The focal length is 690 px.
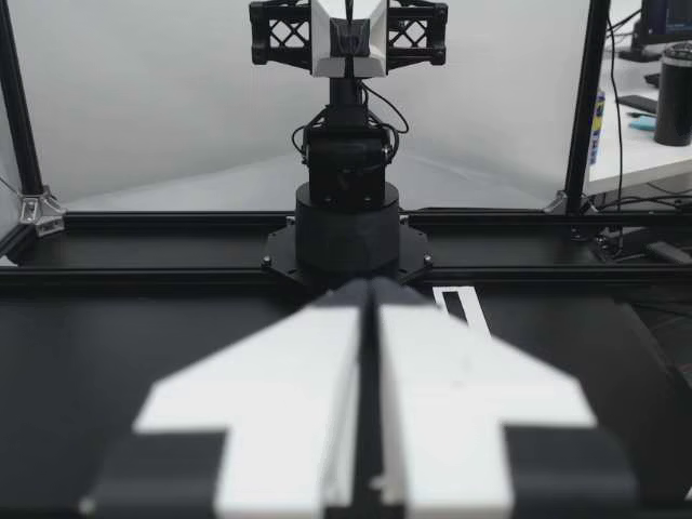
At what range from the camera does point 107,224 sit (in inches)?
36.37

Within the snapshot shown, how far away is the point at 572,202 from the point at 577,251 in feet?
0.427

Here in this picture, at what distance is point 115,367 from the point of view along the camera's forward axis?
2.125 feet

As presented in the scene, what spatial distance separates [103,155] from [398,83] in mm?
434

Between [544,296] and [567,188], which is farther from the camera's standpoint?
[567,188]

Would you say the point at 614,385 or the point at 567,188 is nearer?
the point at 614,385

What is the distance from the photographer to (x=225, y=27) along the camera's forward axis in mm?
937

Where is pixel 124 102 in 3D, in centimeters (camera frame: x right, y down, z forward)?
(-33.7, -21.4, 95.7)

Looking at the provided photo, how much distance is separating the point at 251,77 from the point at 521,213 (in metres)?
0.423

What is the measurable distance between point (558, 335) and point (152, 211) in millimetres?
561

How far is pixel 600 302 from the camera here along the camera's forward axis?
2.403ft

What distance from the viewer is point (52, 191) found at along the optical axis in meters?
0.980

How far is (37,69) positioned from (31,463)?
1.894 ft

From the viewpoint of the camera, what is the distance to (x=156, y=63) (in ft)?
3.090

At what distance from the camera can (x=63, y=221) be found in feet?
3.028

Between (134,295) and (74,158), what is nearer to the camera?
(134,295)

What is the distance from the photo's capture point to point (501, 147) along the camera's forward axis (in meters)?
0.986

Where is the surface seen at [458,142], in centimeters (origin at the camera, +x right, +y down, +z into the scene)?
(13.3, -16.5, 100.4)

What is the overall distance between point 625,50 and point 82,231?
1.443 meters

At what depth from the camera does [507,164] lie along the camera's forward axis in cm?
99.4

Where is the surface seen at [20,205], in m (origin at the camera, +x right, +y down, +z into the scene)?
(-0.463, -0.067, 0.919)
